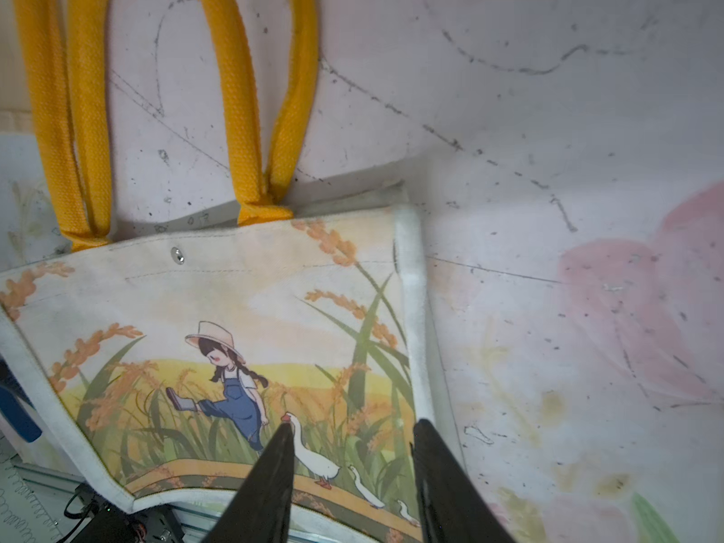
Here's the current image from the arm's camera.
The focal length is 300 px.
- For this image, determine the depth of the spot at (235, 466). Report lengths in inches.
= 11.0
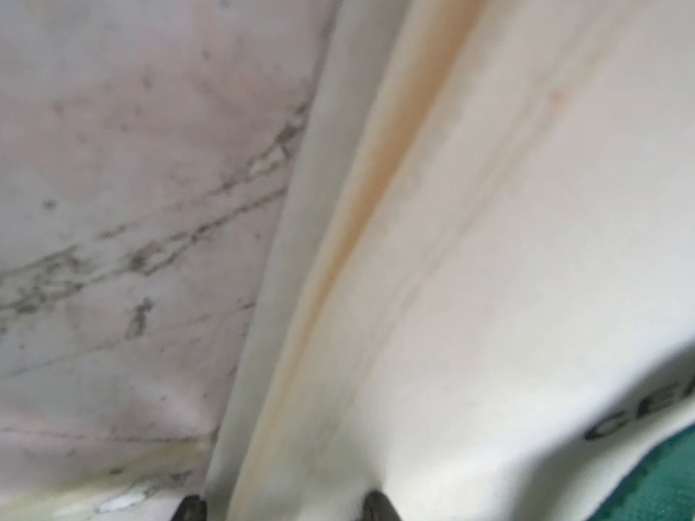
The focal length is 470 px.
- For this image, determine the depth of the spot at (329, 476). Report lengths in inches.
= 3.9
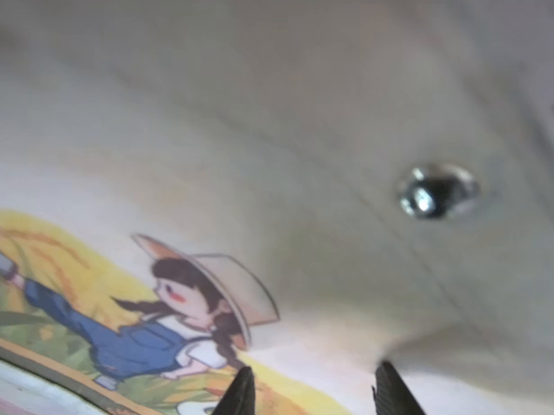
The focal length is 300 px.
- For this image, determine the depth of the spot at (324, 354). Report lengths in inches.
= 4.1
